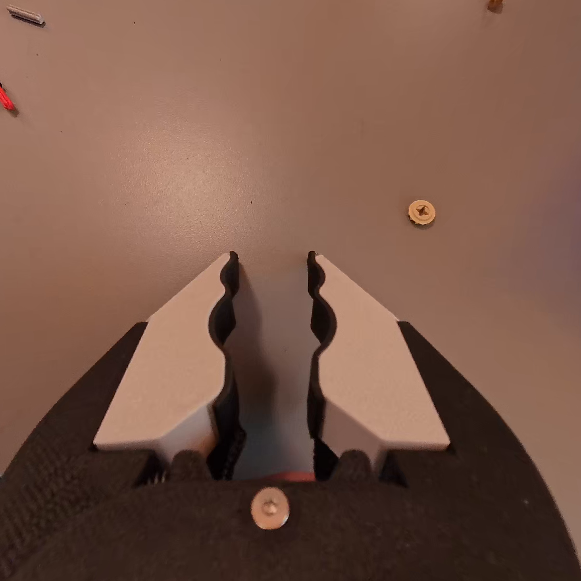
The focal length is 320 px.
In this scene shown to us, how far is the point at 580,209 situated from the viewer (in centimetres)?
16.8

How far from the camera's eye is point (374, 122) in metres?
0.177

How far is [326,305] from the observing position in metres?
0.102

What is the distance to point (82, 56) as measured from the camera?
0.593ft

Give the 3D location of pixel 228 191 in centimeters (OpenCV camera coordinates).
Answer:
(-3.3, -5.3, 16.4)

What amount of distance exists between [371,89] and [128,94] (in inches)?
5.43

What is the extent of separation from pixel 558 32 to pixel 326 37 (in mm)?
136

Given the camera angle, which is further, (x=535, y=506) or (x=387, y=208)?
(x=387, y=208)

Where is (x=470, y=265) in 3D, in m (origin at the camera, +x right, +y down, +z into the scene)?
(0.086, -0.013, 0.159)

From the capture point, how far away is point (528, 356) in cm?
15.0

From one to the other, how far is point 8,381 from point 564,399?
0.805 ft

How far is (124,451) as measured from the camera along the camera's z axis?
0.060 metres

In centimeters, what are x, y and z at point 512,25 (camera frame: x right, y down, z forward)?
(13.0, -15.8, 19.5)

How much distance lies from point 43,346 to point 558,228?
25.3 centimetres

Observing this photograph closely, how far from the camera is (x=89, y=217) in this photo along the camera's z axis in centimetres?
15.8

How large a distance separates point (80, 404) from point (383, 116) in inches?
7.48

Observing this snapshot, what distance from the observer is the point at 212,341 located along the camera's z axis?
0.085m

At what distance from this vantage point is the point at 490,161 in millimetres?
173

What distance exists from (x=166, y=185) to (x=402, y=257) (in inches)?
4.96
